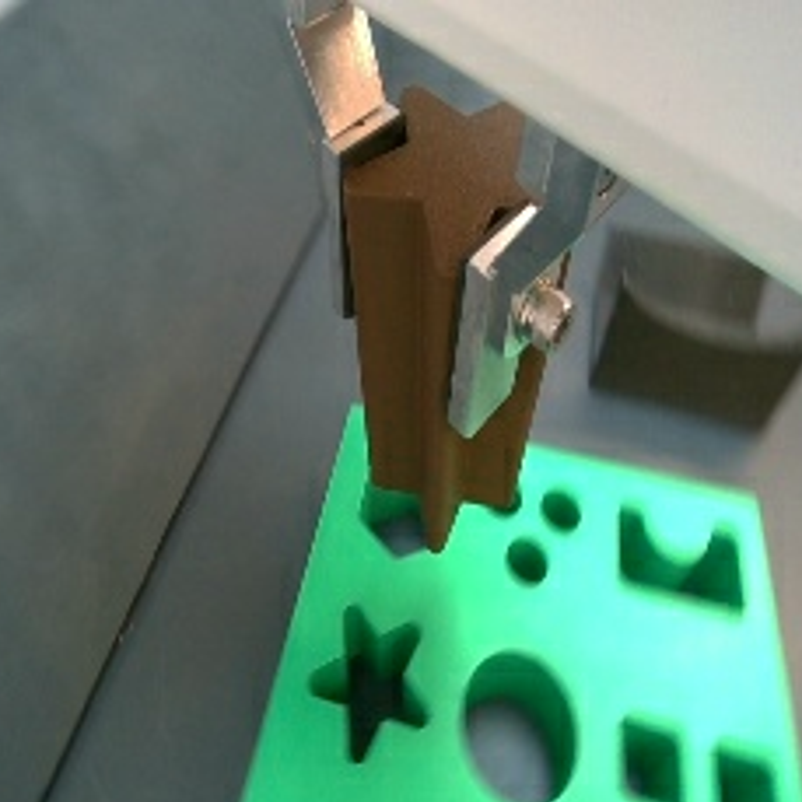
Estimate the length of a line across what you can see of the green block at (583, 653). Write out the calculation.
True size: about 23.3 cm
Edges: (285, 653), (779, 653)
Size in the image = 779 - 285 = 494 px
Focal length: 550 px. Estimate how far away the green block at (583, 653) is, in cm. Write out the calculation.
Depth = focal length * true size / size in the image = 550 * 23.3 / 494 = 25.9 cm
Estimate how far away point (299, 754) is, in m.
0.24
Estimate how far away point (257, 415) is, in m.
0.39
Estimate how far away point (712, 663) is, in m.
0.25
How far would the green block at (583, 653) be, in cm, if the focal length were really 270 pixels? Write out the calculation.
Depth = focal length * true size / size in the image = 270 * 23.3 / 494 = 12.7 cm
